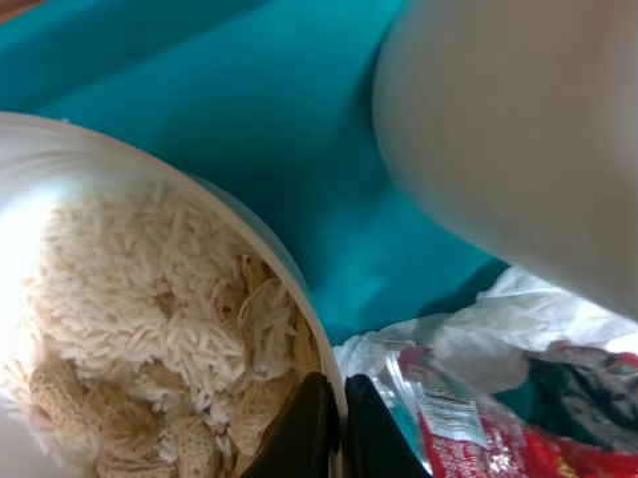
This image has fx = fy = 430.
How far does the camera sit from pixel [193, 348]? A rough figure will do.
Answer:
Somewhere near 4 inches.
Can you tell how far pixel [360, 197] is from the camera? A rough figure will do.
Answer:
That's 5 inches.
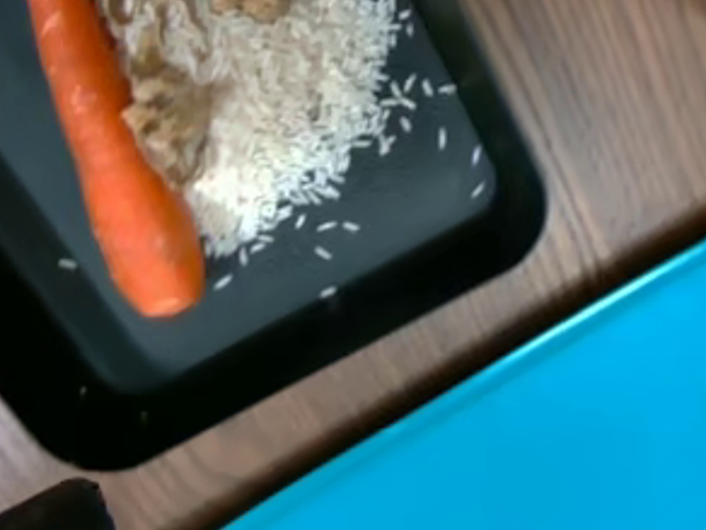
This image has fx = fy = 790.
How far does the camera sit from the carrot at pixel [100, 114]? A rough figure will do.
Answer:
Somewhere near 10 inches.
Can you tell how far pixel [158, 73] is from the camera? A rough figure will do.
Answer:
That's 10 inches.
